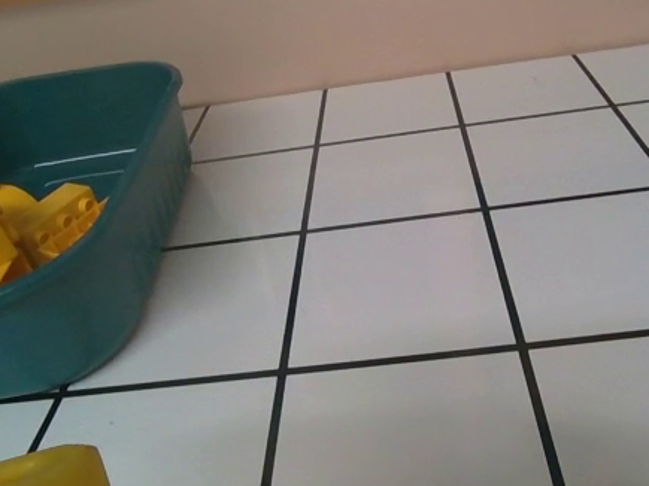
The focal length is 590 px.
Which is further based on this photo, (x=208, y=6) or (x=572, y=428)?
(x=208, y=6)

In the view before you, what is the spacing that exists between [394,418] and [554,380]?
0.06m

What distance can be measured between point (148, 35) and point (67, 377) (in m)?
0.30

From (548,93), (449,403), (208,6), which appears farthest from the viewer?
(208,6)

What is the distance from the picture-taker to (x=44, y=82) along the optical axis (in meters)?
0.41

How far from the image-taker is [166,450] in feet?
0.75

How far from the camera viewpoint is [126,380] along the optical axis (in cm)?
26.5

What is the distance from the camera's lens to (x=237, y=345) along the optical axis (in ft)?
0.88

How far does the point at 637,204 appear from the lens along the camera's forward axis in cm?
29.0

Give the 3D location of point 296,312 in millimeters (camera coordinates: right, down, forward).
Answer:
(-13, 32, 278)

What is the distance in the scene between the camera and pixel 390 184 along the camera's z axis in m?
0.35

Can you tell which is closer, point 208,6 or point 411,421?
point 411,421

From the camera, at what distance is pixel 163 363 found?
269mm

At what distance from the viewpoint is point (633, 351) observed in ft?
0.72

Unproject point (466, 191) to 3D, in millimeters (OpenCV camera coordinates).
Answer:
(81, -29, 329)

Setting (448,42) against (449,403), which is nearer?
(449,403)

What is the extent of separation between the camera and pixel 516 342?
0.23 metres

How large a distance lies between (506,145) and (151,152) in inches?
8.20

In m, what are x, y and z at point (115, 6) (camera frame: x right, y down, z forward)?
(-0.156, -0.178, 0.461)

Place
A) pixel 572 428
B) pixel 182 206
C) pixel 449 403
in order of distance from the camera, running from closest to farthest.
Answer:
pixel 572 428 < pixel 449 403 < pixel 182 206

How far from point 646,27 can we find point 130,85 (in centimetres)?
38.6

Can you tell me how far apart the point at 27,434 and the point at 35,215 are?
125 mm

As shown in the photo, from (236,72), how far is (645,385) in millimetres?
385
